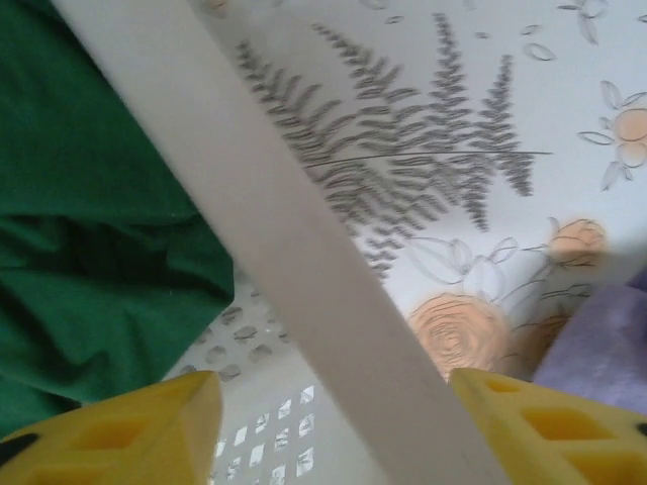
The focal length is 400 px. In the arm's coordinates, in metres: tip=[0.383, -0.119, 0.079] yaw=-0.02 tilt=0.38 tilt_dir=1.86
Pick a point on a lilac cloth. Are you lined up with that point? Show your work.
Lilac cloth: pixel (596, 361)
Where the gripper would land: (352, 314)
Gap right in the picture ≈ 0.078 m
Gap up in the picture ≈ -0.005 m
Picture right, in the arm's axes = (cos(yaw), sin(yaw)) = (cos(-0.02), sin(-0.02)) = (1.000, -0.020)
Picture up, in the arm's axes = (-sin(yaw), cos(yaw)) = (0.020, 1.000)
Move = gap right × picture right + gap up × picture up = 0.078 × (1.000, -0.020) + (-0.005) × (0.020, 1.000) = (0.078, -0.007) m
New position = tip + move = (0.383, -0.119) + (0.078, -0.007) = (0.461, -0.126) m
Distance to move = √(0.078² + (-0.007)²) = 0.078 m
Lined up (within 0.02 m)? 0.078 ≥ 0.02, so no
